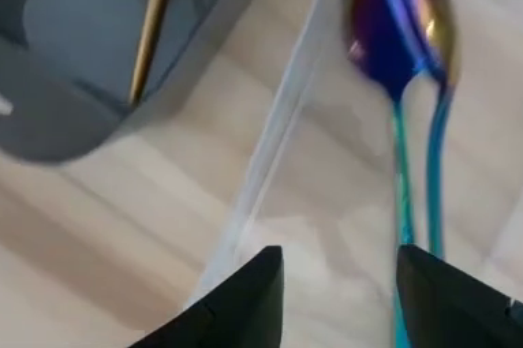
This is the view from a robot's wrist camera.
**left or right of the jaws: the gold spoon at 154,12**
left

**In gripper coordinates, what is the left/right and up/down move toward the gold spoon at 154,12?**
81 millimetres to the left, 59 millimetres up

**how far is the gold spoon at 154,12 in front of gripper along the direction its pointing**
128 millimetres

